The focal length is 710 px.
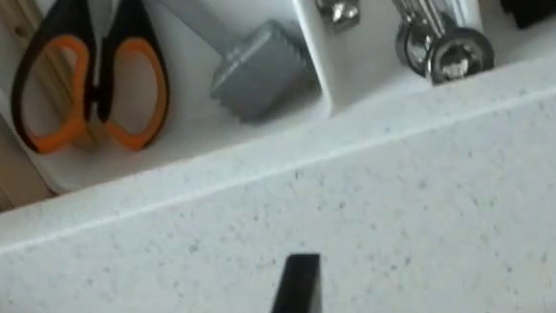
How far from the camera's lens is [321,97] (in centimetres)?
45.2

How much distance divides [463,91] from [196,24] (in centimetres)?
18.6

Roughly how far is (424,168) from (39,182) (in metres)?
0.248

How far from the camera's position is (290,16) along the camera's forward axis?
455mm

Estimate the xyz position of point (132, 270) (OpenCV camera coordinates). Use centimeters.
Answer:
(-7.3, 5.8, 36.8)

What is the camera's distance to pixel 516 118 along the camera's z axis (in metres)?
0.326

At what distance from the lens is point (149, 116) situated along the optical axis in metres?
0.478

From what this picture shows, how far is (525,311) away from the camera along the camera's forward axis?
15.29 inches

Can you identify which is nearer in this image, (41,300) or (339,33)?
(41,300)

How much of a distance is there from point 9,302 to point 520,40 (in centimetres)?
33.7

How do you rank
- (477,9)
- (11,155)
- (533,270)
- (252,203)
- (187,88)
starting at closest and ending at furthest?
(252,203) < (533,270) < (477,9) < (11,155) < (187,88)

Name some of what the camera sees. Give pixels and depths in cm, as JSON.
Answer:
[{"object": "grey mallet", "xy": [263, 72], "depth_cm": 44.3}, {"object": "speckled pale table", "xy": [185, 262], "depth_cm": 36.6}]

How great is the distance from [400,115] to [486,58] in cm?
10.0

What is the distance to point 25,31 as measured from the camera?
0.454m

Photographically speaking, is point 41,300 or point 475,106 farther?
point 41,300

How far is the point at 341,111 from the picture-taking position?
0.443 m

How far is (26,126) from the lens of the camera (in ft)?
1.458

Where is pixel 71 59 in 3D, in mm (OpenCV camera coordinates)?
(-119, -56, 443)
